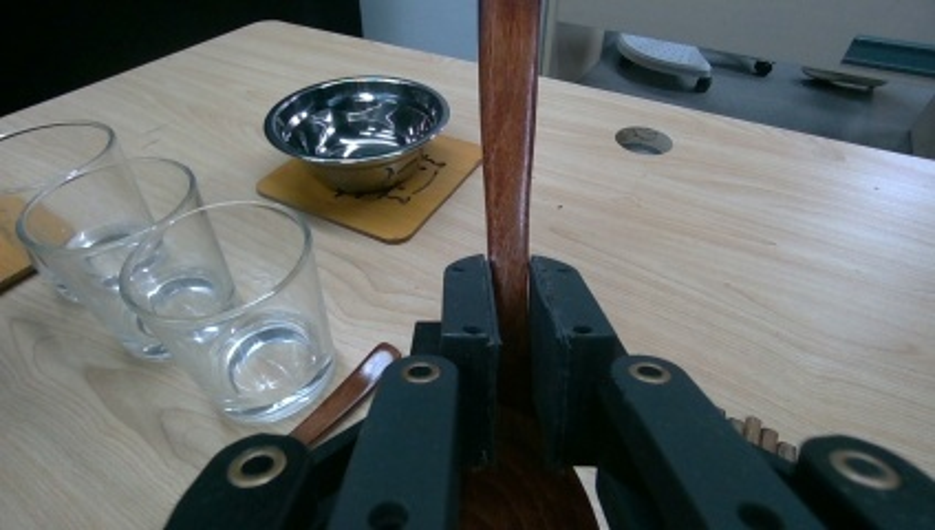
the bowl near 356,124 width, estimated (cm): 11.9
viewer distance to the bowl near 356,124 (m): 0.389
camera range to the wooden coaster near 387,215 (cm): 34.0
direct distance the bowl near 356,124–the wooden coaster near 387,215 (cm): 9.8
